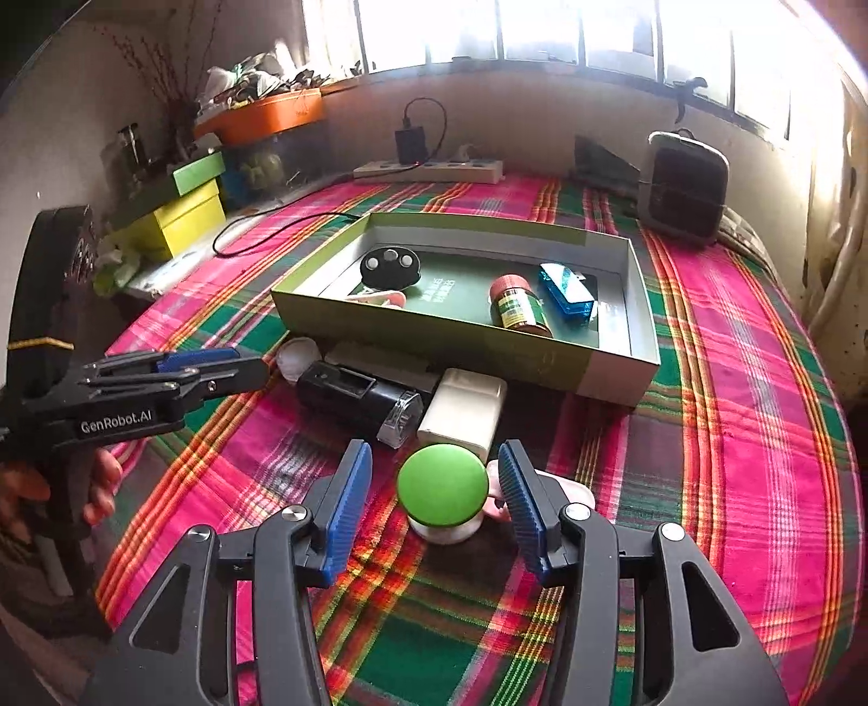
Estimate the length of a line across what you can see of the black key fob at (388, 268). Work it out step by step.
Real size ≈ 4.7 cm
Endpoints: (359, 268), (420, 268)
Size in pixels = 420 − 359 = 61 px
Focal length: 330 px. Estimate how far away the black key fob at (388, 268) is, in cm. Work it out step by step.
Distance = focal length × real size / size in pixels = 330 × 4.7 / 61 = 25.4 cm
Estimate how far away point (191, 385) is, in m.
0.124
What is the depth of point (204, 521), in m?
0.132
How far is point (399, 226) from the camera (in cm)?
30.0
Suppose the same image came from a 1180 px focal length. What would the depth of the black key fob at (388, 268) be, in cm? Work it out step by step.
Distance = focal length × real size / size in pixels = 1180 × 4.7 / 61 = 90.9 cm
